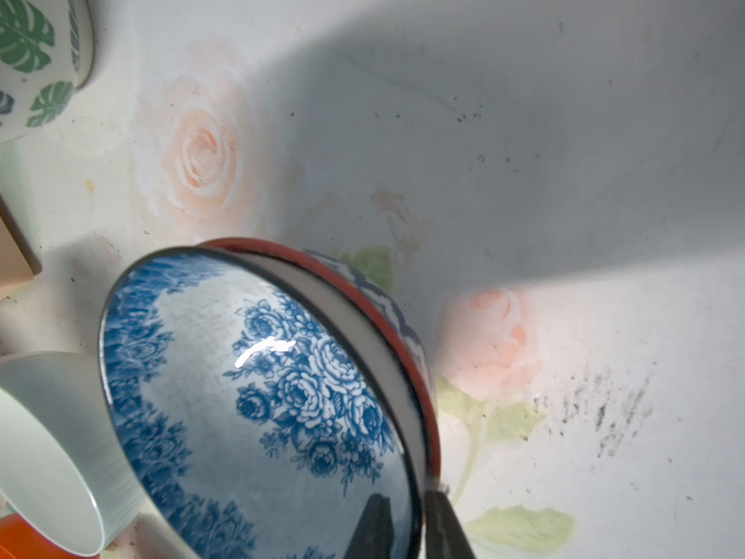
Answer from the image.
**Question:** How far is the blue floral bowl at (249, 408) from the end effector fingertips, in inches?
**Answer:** 3.1 in

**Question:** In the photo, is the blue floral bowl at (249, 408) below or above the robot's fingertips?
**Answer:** above

